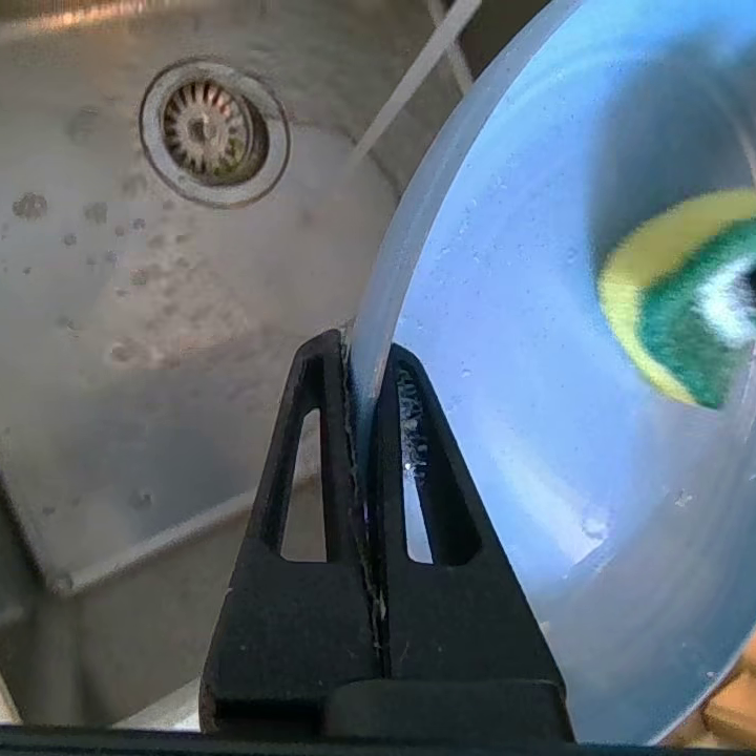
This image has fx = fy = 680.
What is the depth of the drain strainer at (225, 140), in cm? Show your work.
True size ≈ 11.7 cm
Edges: (143, 101), (283, 168)
Size in pixels = √((283 − 143)² + (168 − 101)²) = 155 px
Distance = focal length × true size / size in pixels = 680 × 11.7 / 155 = 51.3 cm
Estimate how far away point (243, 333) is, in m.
0.518
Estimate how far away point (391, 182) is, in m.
0.580
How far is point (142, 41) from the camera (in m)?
0.511
